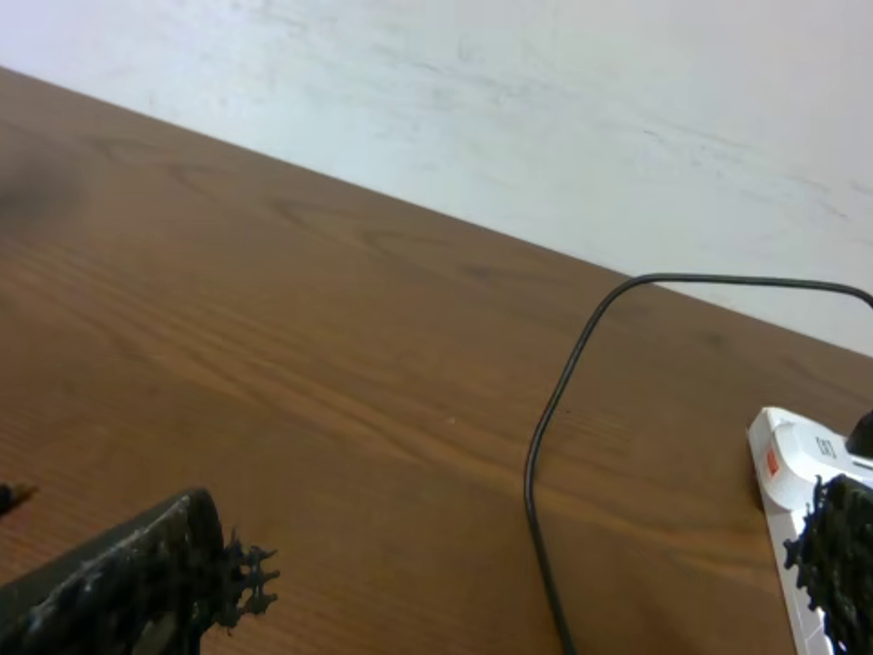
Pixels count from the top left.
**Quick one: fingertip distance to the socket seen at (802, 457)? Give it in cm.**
28.7 cm away.

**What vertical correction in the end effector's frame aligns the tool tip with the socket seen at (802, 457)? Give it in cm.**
Shift 13.2 cm down.

